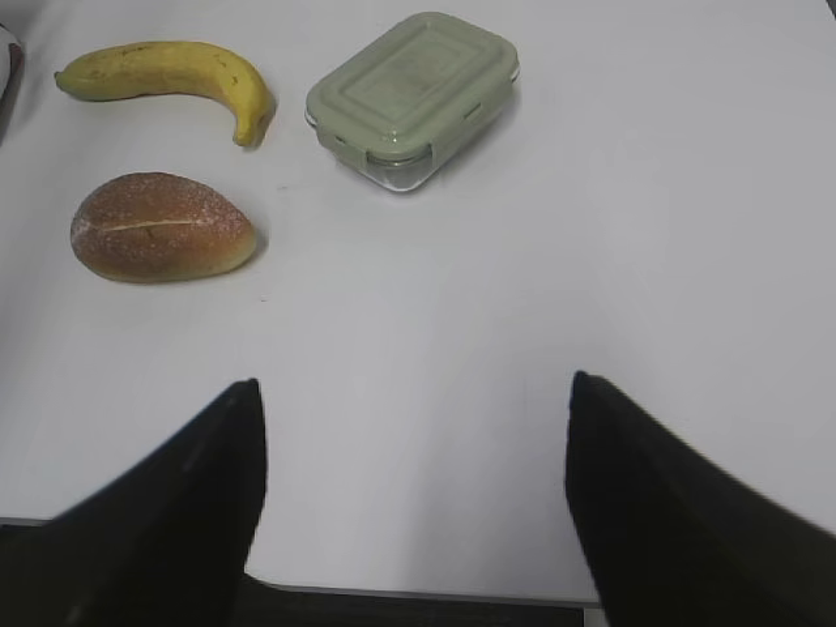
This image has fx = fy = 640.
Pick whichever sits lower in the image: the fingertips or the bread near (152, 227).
The fingertips are lower in the image.
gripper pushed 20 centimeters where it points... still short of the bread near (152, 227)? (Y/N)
Y
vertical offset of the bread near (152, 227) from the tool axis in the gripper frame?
Go 5.0 centimeters down.
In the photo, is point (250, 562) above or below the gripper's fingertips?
In the photo, point (250, 562) is below the gripper's fingertips.
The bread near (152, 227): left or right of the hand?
Left, judging by the image.
